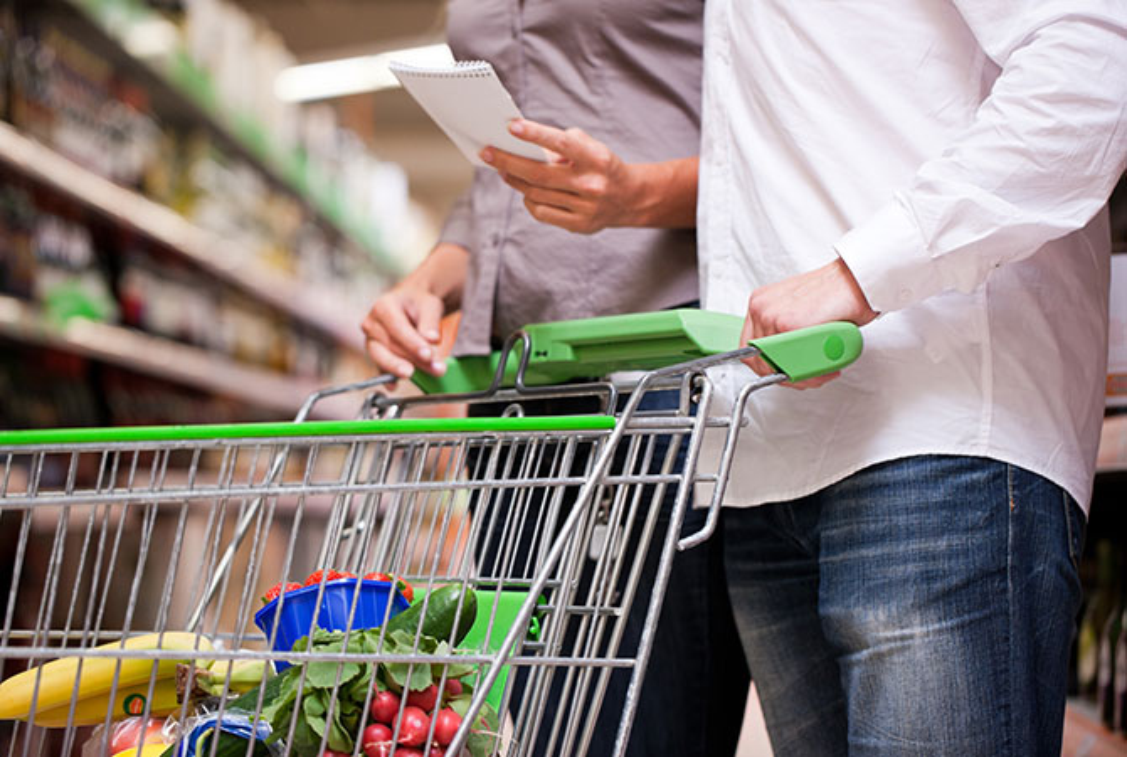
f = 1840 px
**the shirt cuff located at (890, 259) how wide
a) 0.08 m
b) 0.15 m**
a

**how far the shirt cuff located at (890, 259) from the blue plastic container located at (328, 611)
a) 0.13 m
b) 0.27 m
c) 0.58 m**
c

**What's the depth of the banana located at (115, 707) in this frame?
a) 0.88 m
b) 7.06 m
c) 1.76 m
d) 3.53 m**
c

